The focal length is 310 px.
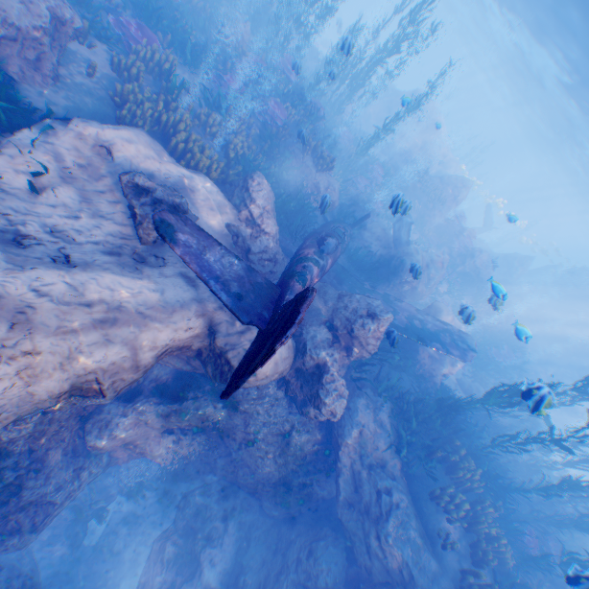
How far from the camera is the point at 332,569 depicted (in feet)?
27.8

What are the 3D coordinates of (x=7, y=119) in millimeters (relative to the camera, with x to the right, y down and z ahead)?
(-5623, -3429, 5997)

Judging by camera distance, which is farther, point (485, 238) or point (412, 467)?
point (485, 238)

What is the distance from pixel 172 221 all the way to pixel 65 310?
206 centimetres

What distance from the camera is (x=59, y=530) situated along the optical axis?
37.9 ft

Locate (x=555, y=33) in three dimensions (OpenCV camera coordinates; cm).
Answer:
(1659, -1658, 1951)

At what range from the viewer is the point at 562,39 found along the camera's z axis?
63.2ft

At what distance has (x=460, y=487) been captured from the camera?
10.1 m

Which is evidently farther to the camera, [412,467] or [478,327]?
[478,327]

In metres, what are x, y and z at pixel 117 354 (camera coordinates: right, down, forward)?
(-2.86, 0.97, 4.95)

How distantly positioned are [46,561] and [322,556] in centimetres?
1261

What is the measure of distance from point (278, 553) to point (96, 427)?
23.1 ft

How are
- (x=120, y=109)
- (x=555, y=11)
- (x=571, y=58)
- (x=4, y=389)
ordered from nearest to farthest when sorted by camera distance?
(x=4, y=389), (x=120, y=109), (x=555, y=11), (x=571, y=58)

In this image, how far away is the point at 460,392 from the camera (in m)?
16.1

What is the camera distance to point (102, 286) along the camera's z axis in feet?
16.1

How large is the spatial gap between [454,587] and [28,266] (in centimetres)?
1181

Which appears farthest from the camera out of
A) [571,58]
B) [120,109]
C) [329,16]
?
[571,58]

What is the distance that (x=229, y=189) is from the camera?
31.6 feet

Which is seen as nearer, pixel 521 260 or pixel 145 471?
pixel 145 471

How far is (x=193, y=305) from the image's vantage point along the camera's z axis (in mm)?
6120

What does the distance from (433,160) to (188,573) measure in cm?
3271

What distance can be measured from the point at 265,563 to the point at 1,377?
9.76m

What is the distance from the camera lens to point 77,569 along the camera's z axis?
523 inches
